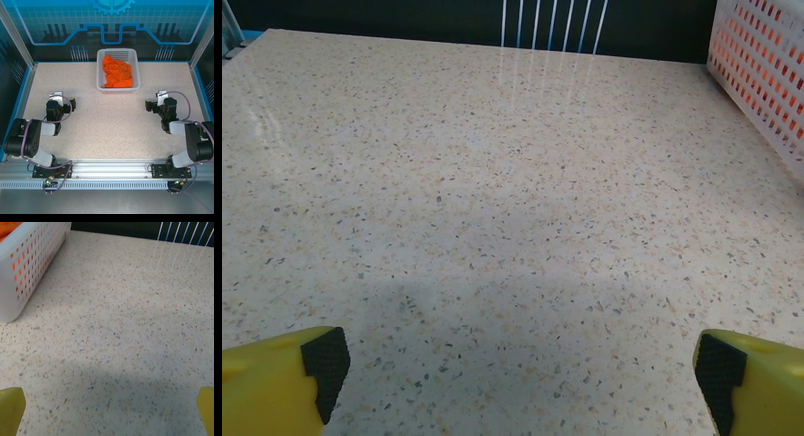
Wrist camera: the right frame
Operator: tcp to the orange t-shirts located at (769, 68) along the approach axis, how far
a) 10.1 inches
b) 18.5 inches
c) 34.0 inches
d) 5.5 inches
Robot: a)
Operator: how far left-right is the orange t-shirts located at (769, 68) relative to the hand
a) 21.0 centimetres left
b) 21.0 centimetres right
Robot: b)
